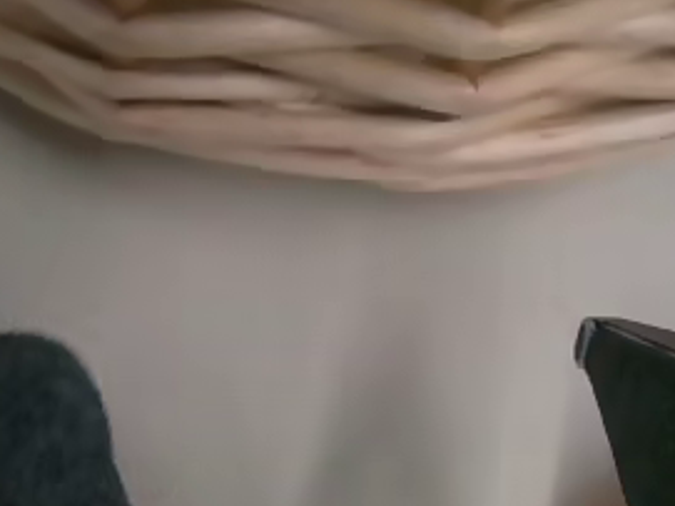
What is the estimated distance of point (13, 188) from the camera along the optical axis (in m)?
0.132

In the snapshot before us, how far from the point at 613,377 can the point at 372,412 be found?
4.2 cm

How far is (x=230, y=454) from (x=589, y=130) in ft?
0.200

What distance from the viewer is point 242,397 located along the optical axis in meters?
0.131

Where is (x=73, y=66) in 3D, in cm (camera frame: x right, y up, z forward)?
(-3.1, 2.2, 11.1)

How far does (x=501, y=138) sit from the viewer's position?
0.128 metres

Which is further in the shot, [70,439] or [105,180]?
[105,180]

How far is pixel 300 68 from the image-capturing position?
109 millimetres

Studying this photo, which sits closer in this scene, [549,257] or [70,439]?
[70,439]

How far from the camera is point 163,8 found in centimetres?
10.2

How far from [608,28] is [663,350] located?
3.8 cm

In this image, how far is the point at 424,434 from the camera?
5.41 inches

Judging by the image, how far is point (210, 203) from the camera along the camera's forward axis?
140 millimetres

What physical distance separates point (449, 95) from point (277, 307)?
0.132 feet

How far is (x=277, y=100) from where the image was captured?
0.116 meters

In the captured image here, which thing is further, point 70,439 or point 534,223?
point 534,223

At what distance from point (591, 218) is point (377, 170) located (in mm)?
45

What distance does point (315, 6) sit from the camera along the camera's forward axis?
0.332ft

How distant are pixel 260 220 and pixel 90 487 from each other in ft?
0.182

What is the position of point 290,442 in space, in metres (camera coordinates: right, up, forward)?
(-0.006, -0.025, 0.131)

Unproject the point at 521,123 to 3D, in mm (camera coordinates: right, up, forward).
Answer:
(22, 16, 126)
